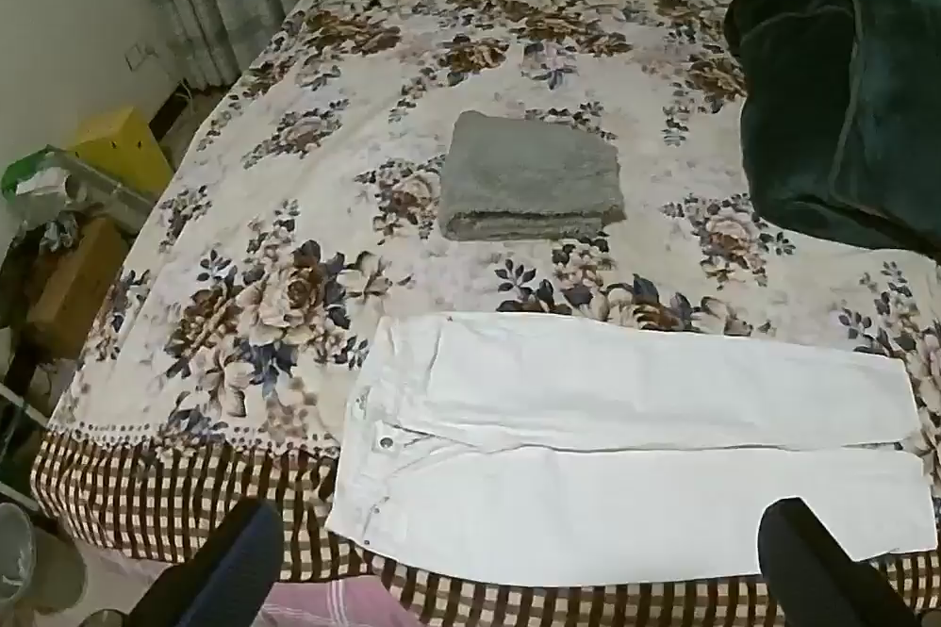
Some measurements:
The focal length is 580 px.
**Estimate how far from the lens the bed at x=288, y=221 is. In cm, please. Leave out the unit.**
107.4

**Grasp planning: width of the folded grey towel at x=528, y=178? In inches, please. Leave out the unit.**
12.6

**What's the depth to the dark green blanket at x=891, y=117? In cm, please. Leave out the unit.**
88.0

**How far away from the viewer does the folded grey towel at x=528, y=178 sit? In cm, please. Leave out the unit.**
98.7

